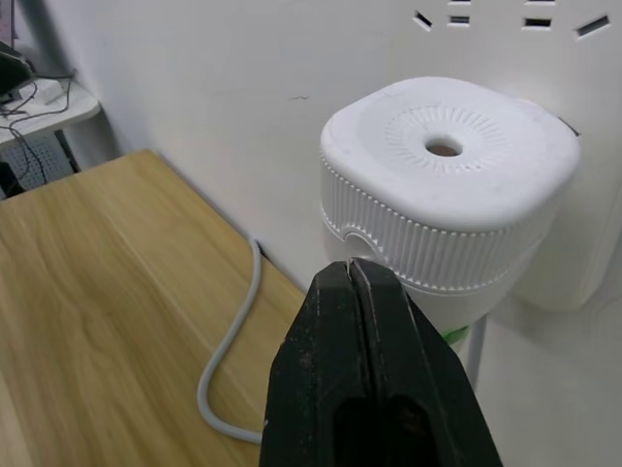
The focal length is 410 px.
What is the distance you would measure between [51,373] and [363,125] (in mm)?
359

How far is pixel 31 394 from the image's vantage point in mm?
325

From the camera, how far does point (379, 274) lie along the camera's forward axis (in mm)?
89

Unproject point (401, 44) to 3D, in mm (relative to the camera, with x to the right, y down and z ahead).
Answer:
(33, -69, 147)

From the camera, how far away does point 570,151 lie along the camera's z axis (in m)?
0.094

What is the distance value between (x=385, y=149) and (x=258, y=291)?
1.040 ft

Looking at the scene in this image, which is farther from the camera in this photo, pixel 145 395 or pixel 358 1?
pixel 145 395

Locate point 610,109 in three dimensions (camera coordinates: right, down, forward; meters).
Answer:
(0.079, -0.033, 0.106)

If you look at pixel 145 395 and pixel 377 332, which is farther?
pixel 145 395

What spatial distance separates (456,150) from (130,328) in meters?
0.353

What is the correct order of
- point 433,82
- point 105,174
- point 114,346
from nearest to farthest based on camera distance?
point 433,82 < point 114,346 < point 105,174

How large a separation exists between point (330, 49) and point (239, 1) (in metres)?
0.093

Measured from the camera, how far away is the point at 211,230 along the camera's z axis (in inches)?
18.36

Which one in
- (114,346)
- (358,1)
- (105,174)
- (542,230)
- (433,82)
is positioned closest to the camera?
(542,230)

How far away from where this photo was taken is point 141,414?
1.021ft

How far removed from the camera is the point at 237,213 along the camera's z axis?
457 millimetres

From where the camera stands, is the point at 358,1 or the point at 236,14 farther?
the point at 236,14

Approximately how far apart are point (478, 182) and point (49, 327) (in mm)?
410

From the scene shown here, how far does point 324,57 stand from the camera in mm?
229

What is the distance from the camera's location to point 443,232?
81 millimetres

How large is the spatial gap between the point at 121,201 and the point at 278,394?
510 mm

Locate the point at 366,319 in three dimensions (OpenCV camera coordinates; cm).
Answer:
(1.0, 1.6, 7.4)

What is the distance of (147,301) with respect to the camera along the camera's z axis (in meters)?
0.393
